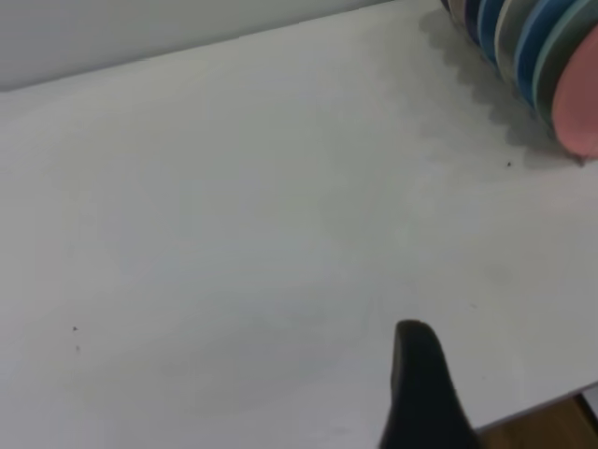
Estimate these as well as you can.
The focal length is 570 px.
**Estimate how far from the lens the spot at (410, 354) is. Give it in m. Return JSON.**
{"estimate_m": 0.108}

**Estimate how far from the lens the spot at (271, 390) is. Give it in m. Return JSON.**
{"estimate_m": 0.487}

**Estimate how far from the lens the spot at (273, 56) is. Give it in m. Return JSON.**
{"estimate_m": 0.735}

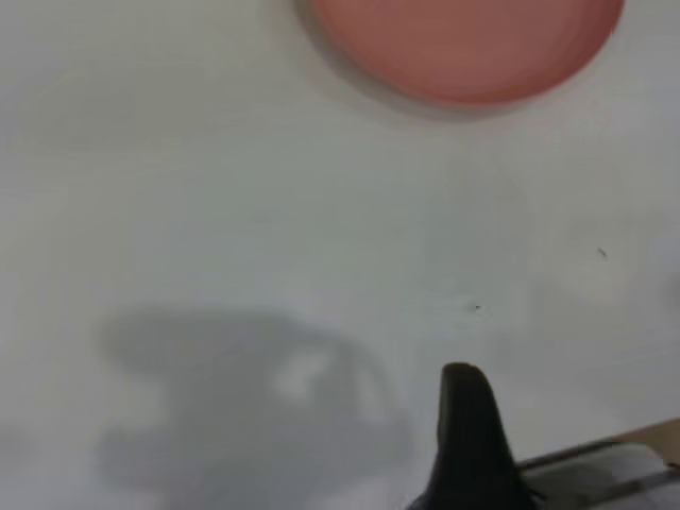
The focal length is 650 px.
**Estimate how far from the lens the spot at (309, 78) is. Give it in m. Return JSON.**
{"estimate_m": 0.360}

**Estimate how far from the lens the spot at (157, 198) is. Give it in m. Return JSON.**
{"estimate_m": 0.339}

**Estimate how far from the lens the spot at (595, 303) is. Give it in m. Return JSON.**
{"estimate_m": 0.377}

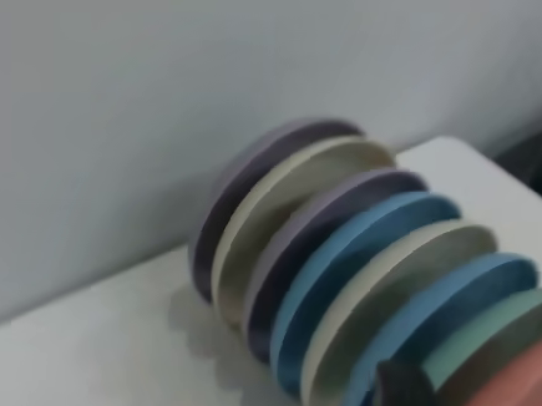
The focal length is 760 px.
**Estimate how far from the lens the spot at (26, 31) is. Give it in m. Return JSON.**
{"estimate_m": 0.477}

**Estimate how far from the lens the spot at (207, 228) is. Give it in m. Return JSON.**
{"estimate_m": 0.609}

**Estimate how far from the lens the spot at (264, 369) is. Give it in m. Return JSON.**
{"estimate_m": 0.651}

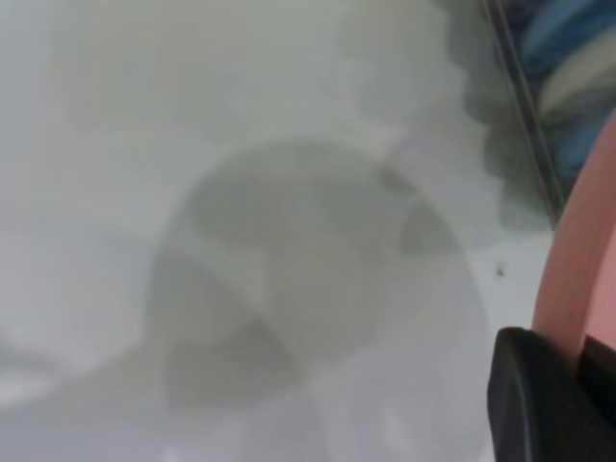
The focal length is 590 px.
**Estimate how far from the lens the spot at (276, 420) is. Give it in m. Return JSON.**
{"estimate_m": 0.255}

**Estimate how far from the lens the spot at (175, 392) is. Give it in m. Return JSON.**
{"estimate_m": 0.231}

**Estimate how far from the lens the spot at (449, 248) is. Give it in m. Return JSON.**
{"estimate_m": 0.338}

